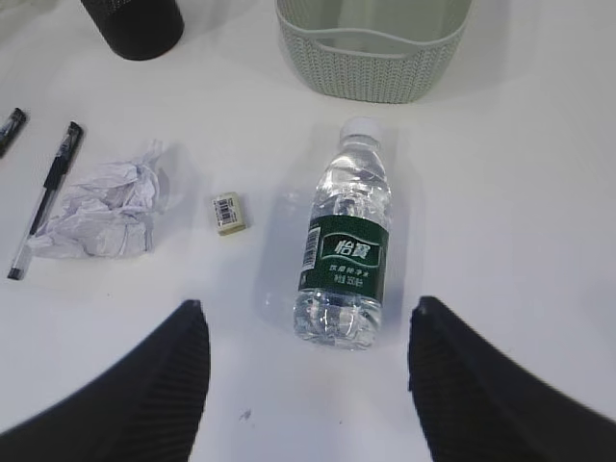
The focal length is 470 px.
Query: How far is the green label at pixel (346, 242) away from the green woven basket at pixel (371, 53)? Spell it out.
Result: Fifteen centimetres.
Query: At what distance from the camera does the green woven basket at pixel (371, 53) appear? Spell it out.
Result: Thirty-six centimetres.
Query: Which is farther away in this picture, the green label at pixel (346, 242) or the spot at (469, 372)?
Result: The green label at pixel (346, 242).
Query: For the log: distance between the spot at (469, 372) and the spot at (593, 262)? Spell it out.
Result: Thirty-three centimetres.
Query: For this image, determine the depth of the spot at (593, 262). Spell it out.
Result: Thirty-six centimetres.
